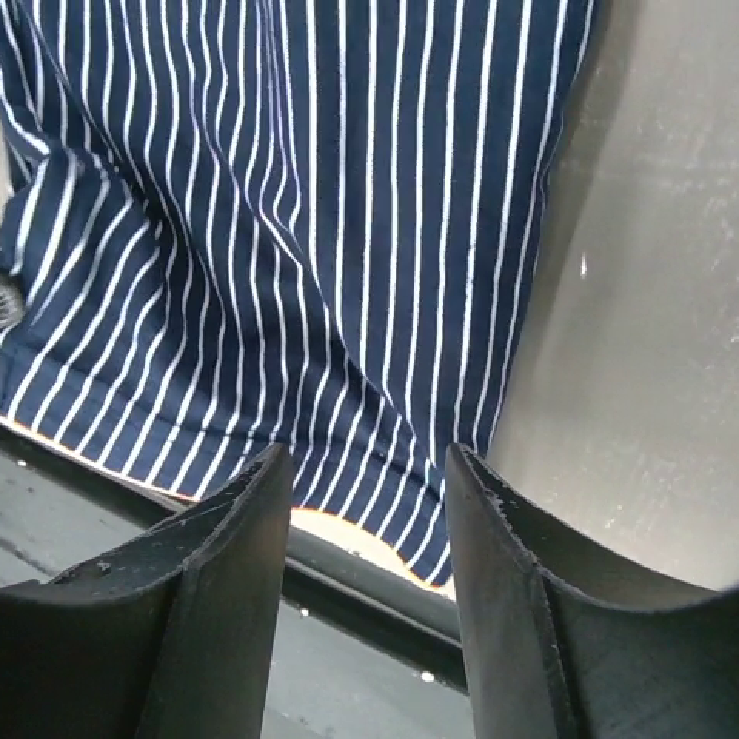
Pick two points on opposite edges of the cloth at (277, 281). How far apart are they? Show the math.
Physical size ≈ 12.6 cm
Edge pixels: (6, 271), (526, 292)
Size in the image = √((526 − 6)² + (292 − 271)²) = 520 px
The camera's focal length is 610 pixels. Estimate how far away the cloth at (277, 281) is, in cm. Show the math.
Distance from the camera = focal length × physical size / size in the image = 610 × 12.6 / 520 = 14.8 cm
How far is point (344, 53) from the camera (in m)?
0.13
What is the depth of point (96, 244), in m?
0.15
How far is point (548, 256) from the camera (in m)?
0.15
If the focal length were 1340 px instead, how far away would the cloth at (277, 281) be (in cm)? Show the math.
Distance from the camera = focal length × physical size / size in the image = 1340 × 12.6 / 520 = 32.5 cm
